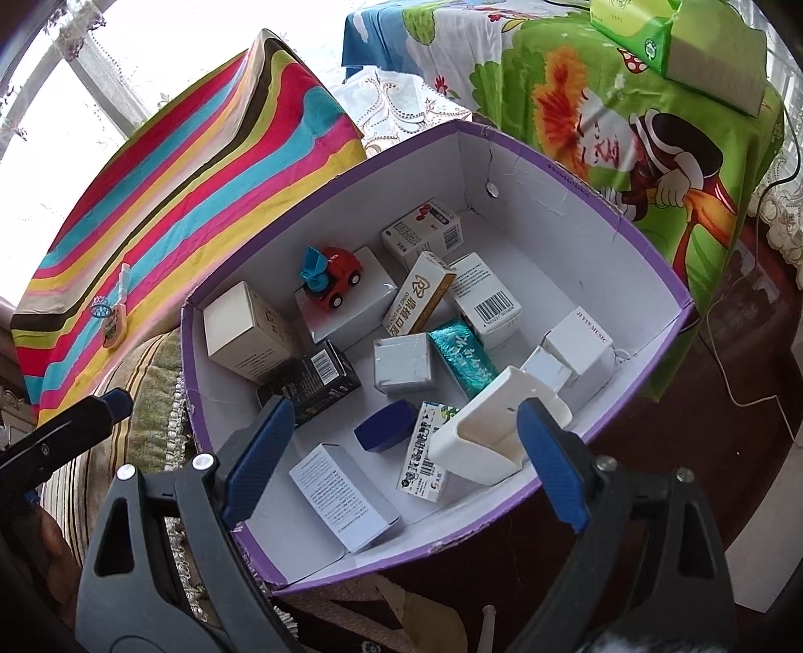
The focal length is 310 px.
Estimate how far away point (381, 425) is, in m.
0.224
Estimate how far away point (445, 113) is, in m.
0.857
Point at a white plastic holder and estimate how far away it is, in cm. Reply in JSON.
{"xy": [478, 445], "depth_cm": 17.2}
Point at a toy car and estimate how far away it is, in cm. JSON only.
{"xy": [330, 270], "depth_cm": 25.4}
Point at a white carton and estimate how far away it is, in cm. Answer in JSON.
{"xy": [249, 338], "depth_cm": 21.2}
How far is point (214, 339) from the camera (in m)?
0.208
